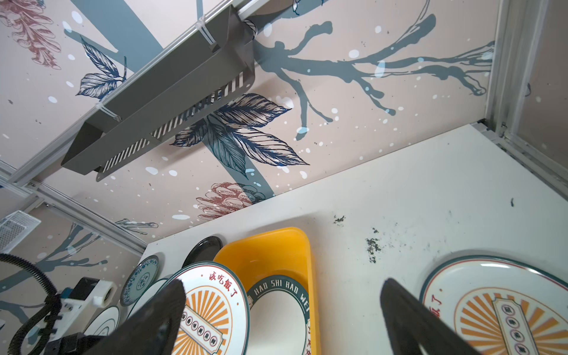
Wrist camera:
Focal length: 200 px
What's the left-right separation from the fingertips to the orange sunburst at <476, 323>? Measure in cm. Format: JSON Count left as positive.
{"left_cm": -25.5}
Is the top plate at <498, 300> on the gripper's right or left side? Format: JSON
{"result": "right"}
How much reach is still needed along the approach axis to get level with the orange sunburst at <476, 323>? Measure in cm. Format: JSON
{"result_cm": 9.3}
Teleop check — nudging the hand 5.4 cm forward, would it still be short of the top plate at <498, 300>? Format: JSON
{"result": true}
